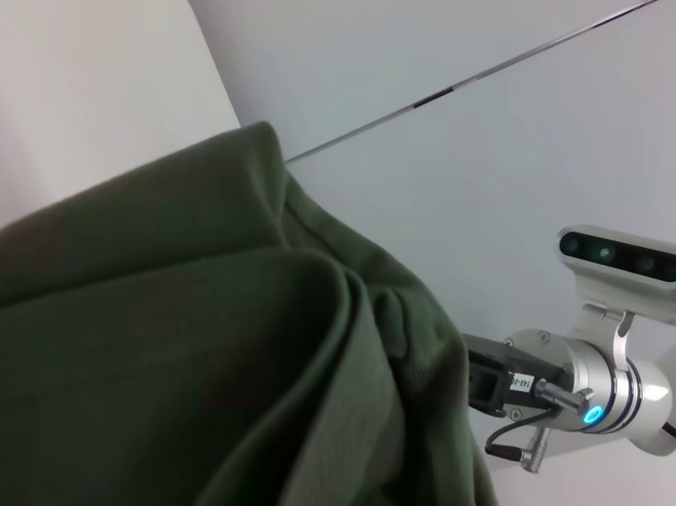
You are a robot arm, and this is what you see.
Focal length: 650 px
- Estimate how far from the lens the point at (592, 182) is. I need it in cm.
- 59.9 cm
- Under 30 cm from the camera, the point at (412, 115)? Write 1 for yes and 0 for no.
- 0
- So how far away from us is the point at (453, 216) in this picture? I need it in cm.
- 63.7 cm
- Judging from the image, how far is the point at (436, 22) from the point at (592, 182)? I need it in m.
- 0.203 m
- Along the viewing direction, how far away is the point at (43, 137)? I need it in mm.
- 368 mm
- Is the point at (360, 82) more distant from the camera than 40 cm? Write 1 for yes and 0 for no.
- 1
